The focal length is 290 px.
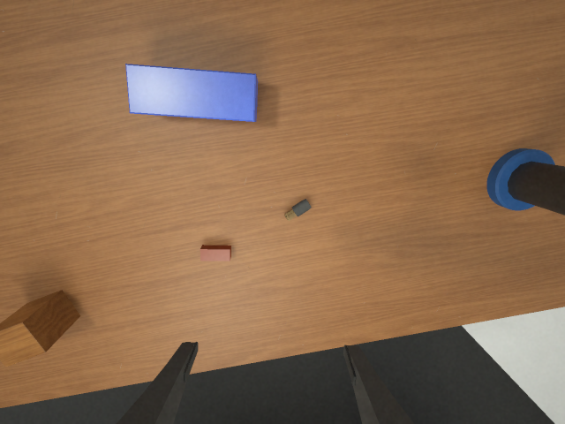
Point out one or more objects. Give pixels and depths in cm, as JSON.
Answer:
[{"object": "plug", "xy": [297, 209], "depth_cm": 42.5}, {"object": "block", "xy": [192, 93], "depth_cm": 32.0}]

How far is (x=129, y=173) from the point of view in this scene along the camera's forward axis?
0.411 m

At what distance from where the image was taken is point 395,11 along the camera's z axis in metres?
0.368

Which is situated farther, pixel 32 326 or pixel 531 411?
pixel 531 411

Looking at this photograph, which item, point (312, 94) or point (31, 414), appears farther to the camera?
point (31, 414)

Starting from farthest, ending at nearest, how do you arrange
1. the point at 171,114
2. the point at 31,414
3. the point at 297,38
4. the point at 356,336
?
1. the point at 31,414
2. the point at 356,336
3. the point at 297,38
4. the point at 171,114

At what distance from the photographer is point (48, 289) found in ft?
1.499

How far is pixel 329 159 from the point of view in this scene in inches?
16.50

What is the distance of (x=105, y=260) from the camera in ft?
1.468

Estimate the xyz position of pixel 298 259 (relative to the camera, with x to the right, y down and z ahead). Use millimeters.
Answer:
(26, 74, 463)

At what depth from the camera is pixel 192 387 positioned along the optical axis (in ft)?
2.783

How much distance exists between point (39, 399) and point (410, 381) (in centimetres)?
79.7

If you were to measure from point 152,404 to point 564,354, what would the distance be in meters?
2.542

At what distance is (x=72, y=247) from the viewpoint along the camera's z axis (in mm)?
439

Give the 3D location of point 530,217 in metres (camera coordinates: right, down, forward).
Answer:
(0.389, 0.009, 0.462)

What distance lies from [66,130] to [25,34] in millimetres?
115

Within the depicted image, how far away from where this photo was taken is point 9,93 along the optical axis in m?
0.374

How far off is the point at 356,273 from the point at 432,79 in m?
0.301
